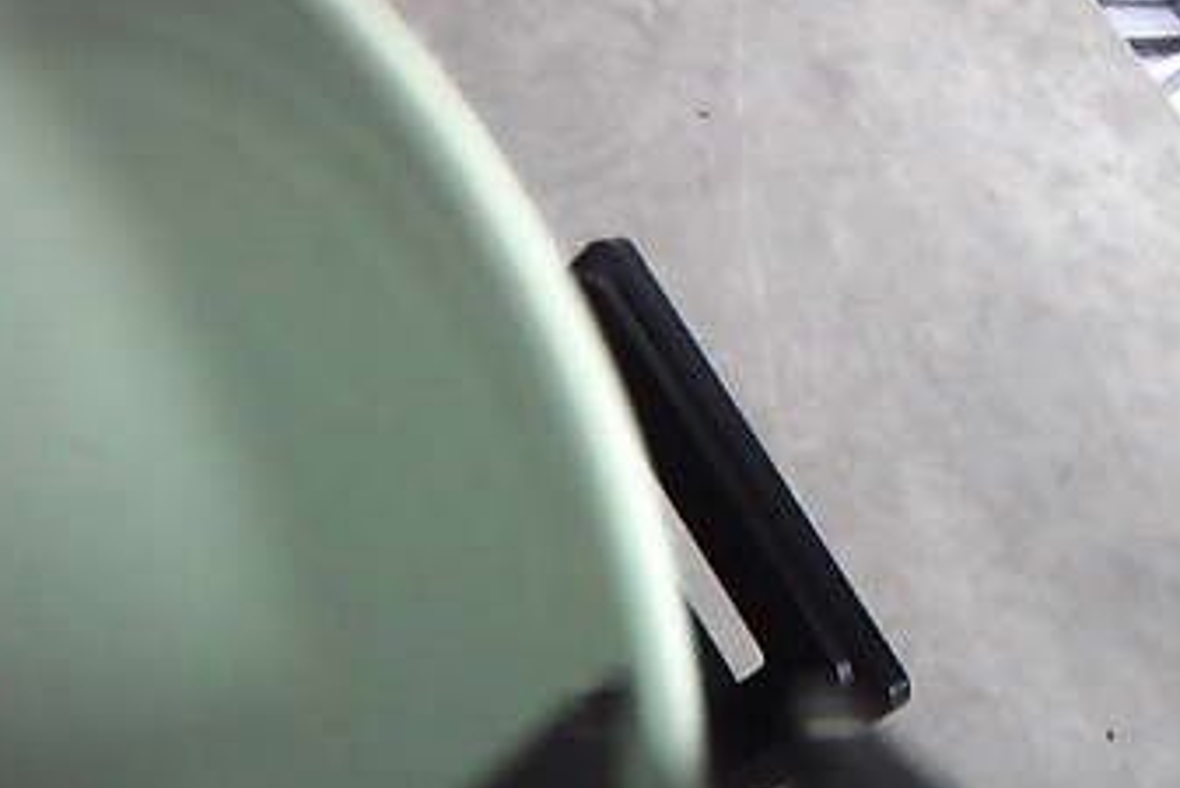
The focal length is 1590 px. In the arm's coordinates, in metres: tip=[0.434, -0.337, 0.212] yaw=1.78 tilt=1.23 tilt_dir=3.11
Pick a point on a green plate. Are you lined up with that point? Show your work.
Green plate: at (113, 492)
Where the gripper would land if it went straight down: below the image
Offset right in the image ~ -0.047 m
Offset up in the image ~ 0.029 m
Image right, in the arm's axes = (cos(yaw), sin(yaw)) = (cos(1.78), sin(1.78)) = (-0.208, 0.978)
Image up, in the arm's axes = (-sin(yaw), cos(yaw)) = (-0.978, -0.208)
Move = offset right * image right + offset up * image up = -0.047 * (-0.208, 0.978) + 0.029 * (-0.978, -0.208) = (-0.019, -0.052) m
Goal = tip + move = (0.434, -0.337) + (-0.019, -0.052) = (0.415, -0.389) m
Distance to move = sqrt((-0.019)**2 + (-0.052)**2) = 0.055 m
Lined up (within 0.02 m)? 0.055 >= 0.02, so no
